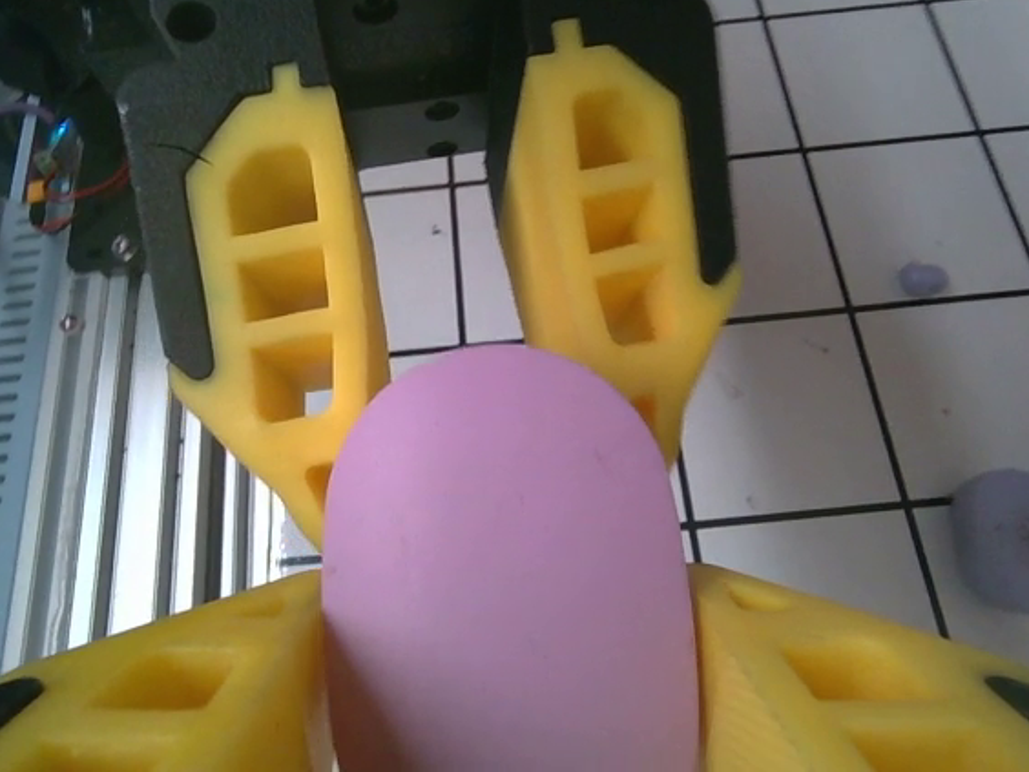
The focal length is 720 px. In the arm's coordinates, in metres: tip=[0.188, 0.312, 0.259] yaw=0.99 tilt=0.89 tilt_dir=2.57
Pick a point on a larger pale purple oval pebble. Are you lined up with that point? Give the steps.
Larger pale purple oval pebble: at (1013, 535)
Where the gripper would land if it went straight down: (508, 607)
Offset right in the image: about 0.209 m
Offset up in the image: about 0.040 m
Image right, in the arm's axes = (cos(yaw), sin(yaw)) = (cos(0.99), sin(0.99)) = (0.549, 0.836)
Image up, in the arm's axes = (-sin(yaw), cos(yaw)) = (-0.836, 0.549)
Move = offset right * image right + offset up * image up = 0.209 * (0.549, 0.836) + 0.040 * (-0.836, 0.549) = (0.081, 0.197) m
Target = tip + move = (0.188, 0.312) + (0.081, 0.197) = (0.269, 0.509) m
Distance to move = sqrt(0.081^2 + 0.197^2) = 0.213 m
Lined up (within 0.02 m)? 0.213 >= 0.02, so no
